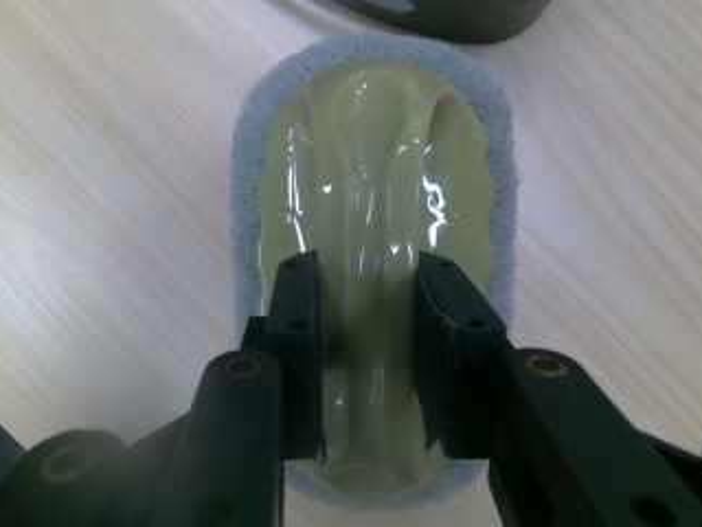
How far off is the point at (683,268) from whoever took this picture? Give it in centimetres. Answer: Depth: 19.8cm.
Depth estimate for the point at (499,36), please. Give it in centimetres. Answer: Approximately 17.9cm.
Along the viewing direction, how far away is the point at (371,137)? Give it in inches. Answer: Maybe 4.2in.
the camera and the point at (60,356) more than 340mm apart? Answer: No.
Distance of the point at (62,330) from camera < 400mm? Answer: Yes.
